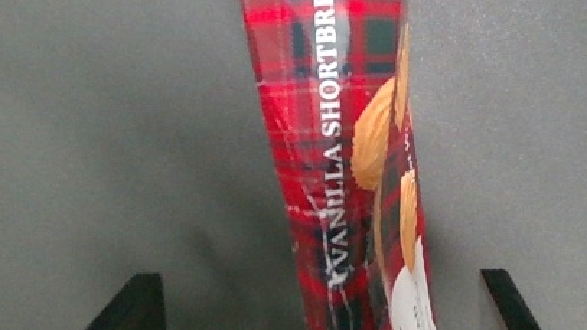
Lining the jaws up with the red cookie box at (333, 107) requires a translation of 0.7 cm right and 5.8 cm up.
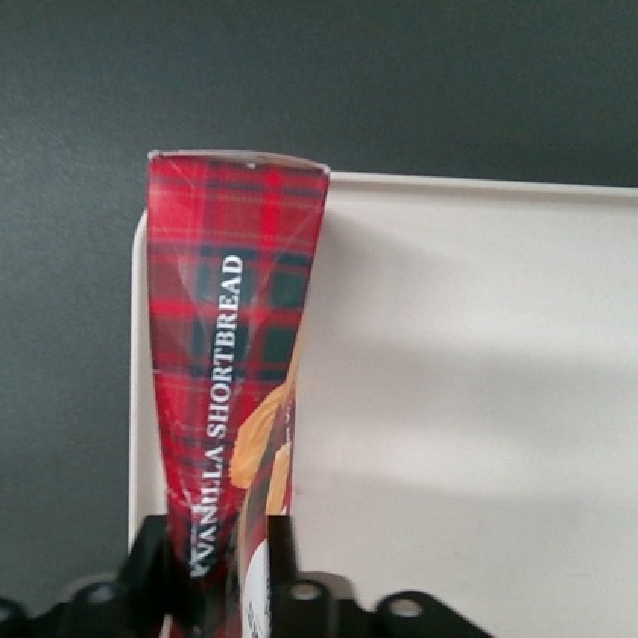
Lining the jaws up with the red cookie box at (230, 392) requires a translation of 0.6 cm right and 4.9 cm up.
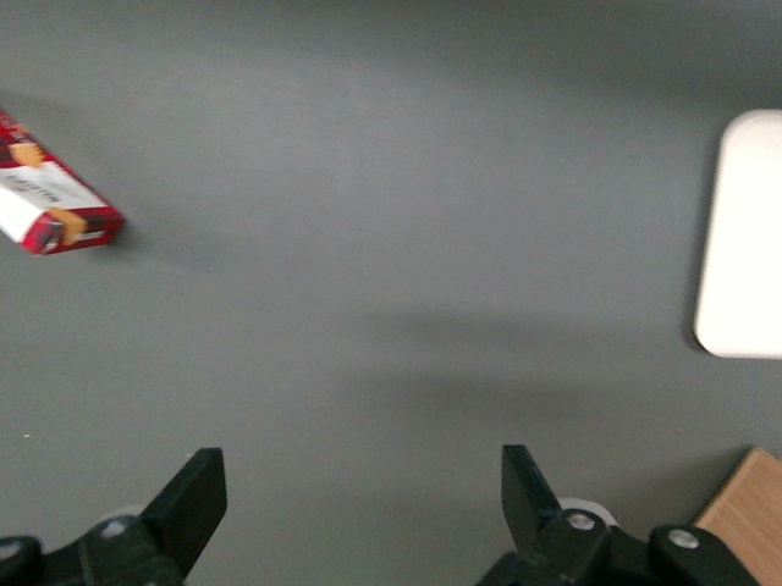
Lining the jaws up with the box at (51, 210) requires a translation of 31.1 cm left and 8.8 cm up.
